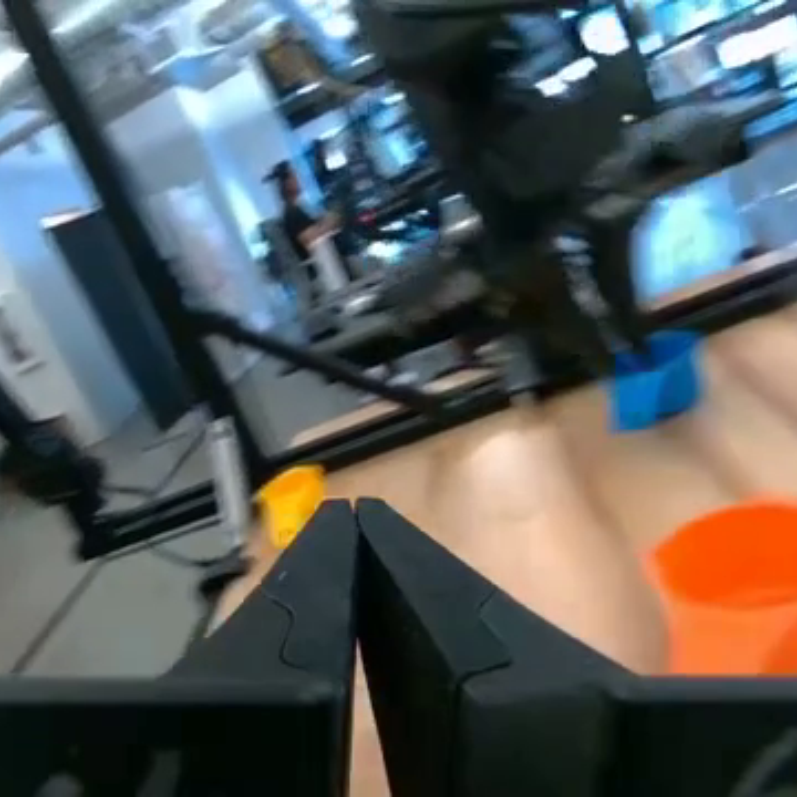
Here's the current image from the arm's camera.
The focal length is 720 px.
### Grasp planning: width of the blue cup at pixel (654, 386)? Tell me briefly.
2.8 inches

### I'd like the distance from the camera to the blue cup at pixel (654, 386). Tell me briefly.
Around 22.7 inches.

### depth of the orange cup at pixel (756, 567)
Tell me briefly.
It's 14.5 inches away.

